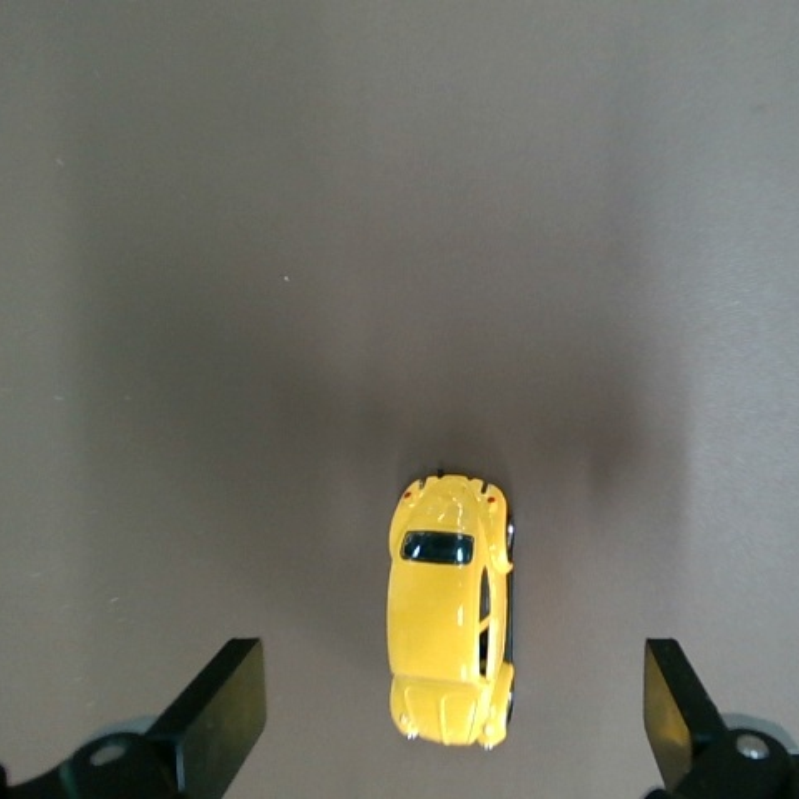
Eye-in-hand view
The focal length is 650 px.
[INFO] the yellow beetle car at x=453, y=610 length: 9.1 cm.
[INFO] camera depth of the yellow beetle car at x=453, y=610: 20.8 cm.
